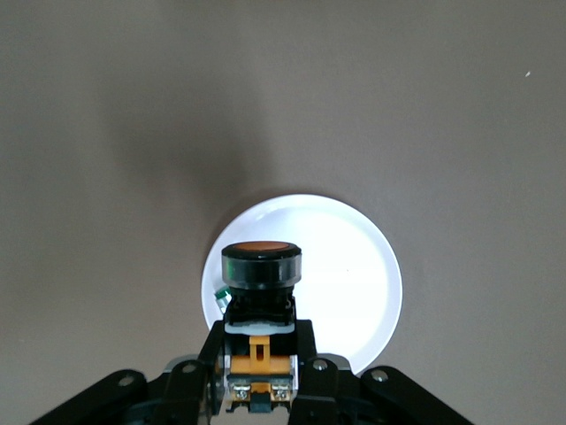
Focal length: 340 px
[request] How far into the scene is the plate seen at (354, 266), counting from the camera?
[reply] It's 0.326 m away.
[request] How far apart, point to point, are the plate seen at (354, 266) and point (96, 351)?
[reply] Straight line: 0.269 m.
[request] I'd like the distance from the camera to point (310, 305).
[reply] I'd say 0.332 m.
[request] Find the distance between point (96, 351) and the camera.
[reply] Looks like 0.339 m.
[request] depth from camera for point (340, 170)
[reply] Its depth is about 0.322 m.
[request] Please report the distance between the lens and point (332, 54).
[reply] It's 0.312 m away.
